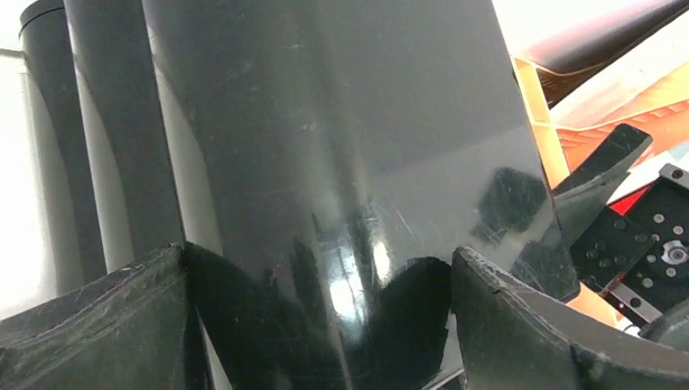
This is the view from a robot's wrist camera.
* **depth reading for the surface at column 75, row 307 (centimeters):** 9.1
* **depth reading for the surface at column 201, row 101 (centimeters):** 12.4
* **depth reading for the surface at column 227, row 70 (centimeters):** 12.3
